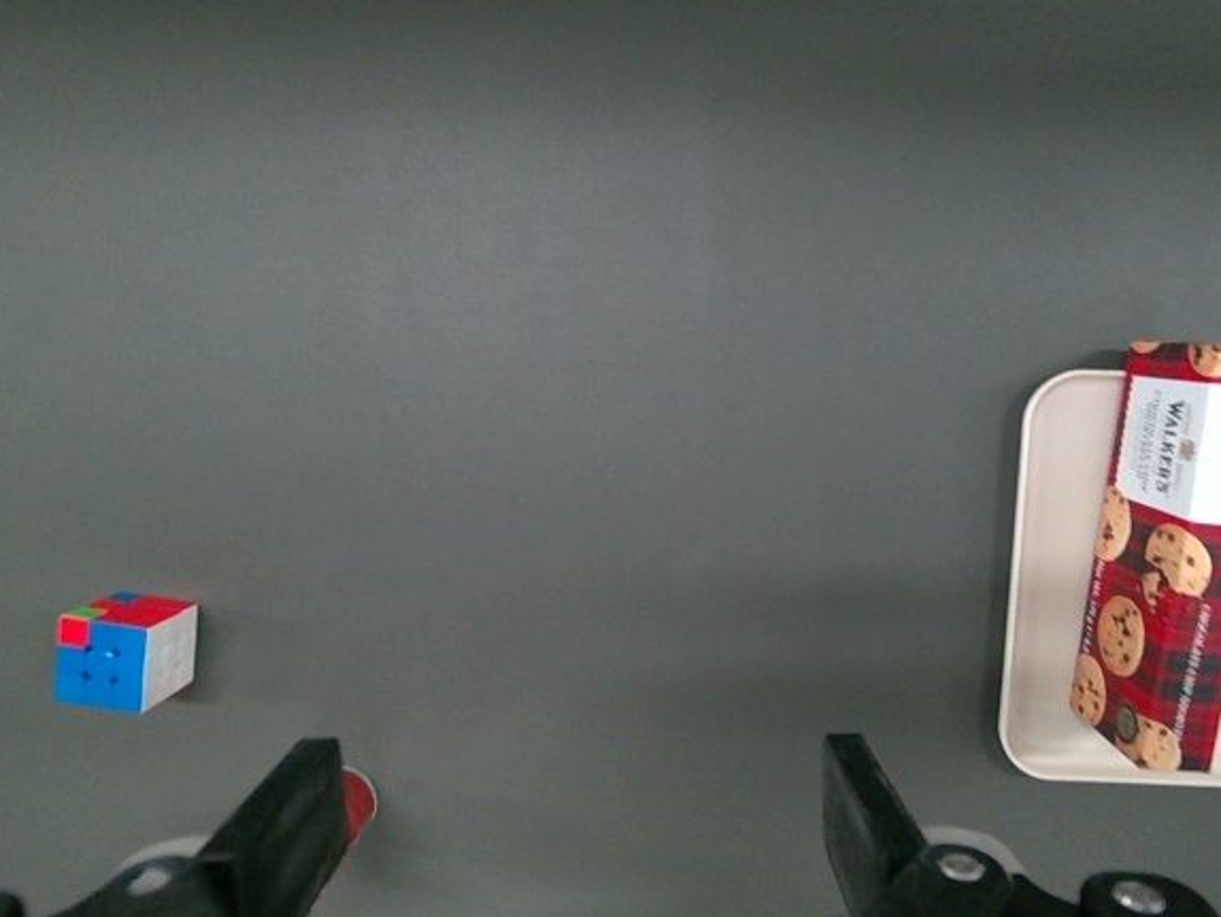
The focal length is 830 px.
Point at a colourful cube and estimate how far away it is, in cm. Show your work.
Location: (126, 658)
Endpoints: (120, 711), (130, 594)
Size in the image = sqrt((130 - 120)**2 + (711 - 594)**2) = 117 px
Real size ~ 7.5 cm
Distance = focal length * real size / size in the image = 830 * 7.5 / 117 = 53.2 cm
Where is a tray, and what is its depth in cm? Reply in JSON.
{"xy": [1041, 592], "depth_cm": 52.7}
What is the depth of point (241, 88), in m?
0.506
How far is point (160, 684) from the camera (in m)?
0.508
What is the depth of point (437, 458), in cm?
52.6
